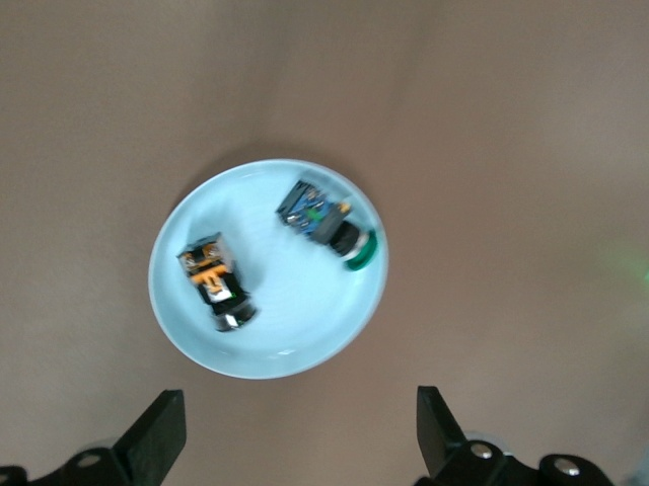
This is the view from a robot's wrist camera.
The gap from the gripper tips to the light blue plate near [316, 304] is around one hundred eighty-four millimetres.
